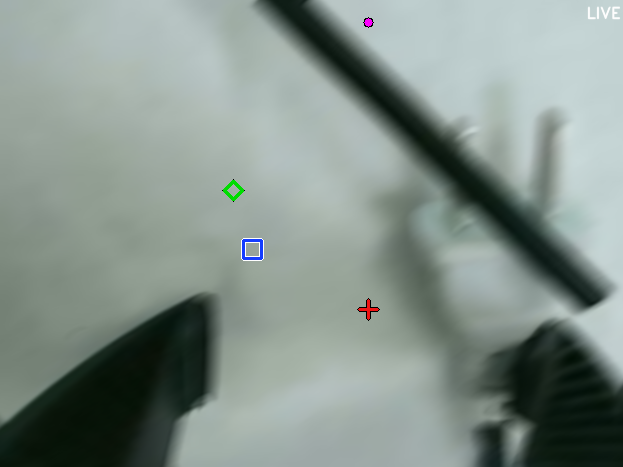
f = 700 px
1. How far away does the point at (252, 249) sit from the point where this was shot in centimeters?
11.7
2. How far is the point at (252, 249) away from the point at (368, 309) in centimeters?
2.3
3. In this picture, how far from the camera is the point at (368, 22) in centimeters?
10.4
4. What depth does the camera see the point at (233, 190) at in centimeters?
11.3
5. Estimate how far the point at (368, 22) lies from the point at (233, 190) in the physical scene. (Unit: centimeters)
3.3
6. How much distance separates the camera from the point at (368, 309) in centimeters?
12.2
